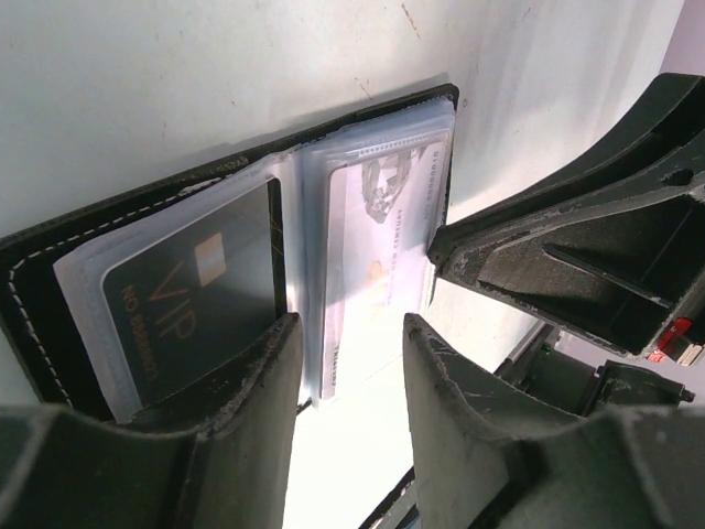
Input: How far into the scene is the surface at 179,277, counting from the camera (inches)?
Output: It's roughly 4.0in from the lens.
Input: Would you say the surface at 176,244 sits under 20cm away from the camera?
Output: Yep
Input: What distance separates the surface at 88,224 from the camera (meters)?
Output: Estimated at 0.088m.
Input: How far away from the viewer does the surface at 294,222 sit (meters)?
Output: About 0.128m from the camera.
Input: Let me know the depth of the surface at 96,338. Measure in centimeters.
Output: Roughly 9.0cm.
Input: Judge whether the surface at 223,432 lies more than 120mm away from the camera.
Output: Nope
